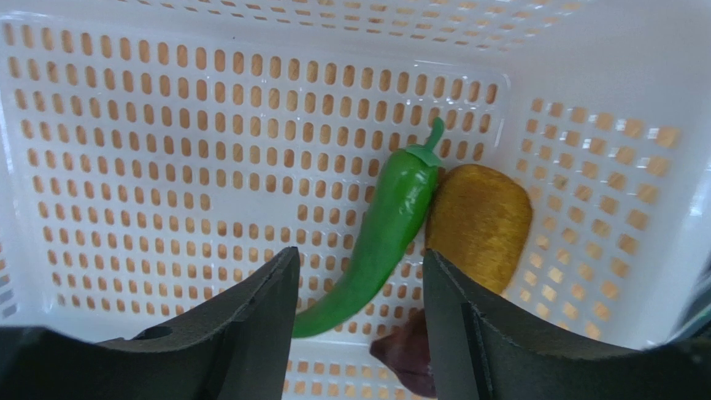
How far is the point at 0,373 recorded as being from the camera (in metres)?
0.032

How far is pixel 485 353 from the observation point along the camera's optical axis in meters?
0.074

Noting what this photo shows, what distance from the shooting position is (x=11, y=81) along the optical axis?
0.696 ft

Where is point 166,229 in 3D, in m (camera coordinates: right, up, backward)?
(-0.115, -0.018, -0.243)

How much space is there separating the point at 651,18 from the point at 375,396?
235mm

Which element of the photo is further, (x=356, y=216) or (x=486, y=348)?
(x=356, y=216)

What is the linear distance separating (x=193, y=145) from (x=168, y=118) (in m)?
0.019

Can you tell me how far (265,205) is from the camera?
237 mm

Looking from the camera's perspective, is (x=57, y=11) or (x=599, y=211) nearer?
(x=599, y=211)

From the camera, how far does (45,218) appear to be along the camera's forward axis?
239mm

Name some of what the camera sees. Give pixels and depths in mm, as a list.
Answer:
- green chili (385, 240): 210 mm

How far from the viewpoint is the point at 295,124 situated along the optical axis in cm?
22.2

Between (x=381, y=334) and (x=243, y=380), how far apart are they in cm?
19.7

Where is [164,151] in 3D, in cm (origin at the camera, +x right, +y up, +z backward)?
(-10.7, 2.7, -22.6)

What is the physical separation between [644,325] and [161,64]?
0.814ft

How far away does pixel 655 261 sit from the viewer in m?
0.138

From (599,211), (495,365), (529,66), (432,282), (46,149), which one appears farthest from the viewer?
(46,149)

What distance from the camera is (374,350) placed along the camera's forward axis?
255mm
